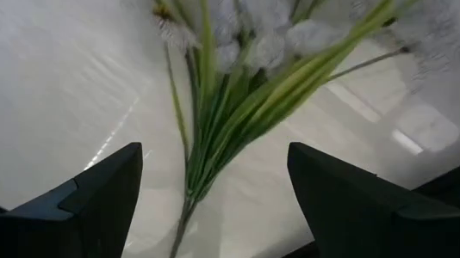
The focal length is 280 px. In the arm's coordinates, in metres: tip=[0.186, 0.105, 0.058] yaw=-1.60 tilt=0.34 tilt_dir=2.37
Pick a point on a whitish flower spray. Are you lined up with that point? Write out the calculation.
Whitish flower spray: pixel (267, 52)
Where the gripper would land: (238, 88)
Error right in the picture ≈ 0.012 m
Error up in the picture ≈ 0.021 m
Picture right, in the arm's axes = (cos(yaw), sin(yaw)) = (cos(-1.60), sin(-1.60)) = (-0.029, -1.000)
Picture up, in the arm's axes = (-sin(yaw), cos(yaw)) = (1.000, -0.029)
Move = error right · picture right + error up · picture up = 0.012 · (-0.029, -1.000) + 0.021 · (1.000, -0.029) = (0.021, -0.013) m
Target = tip + move = (0.186, 0.105) + (0.021, -0.013) = (0.207, 0.092) m
Length of the move = √(0.021² + (-0.013)²) = 0.025 m
Lined up (within 0.02 m)? 0.025 ≥ 0.02, so no
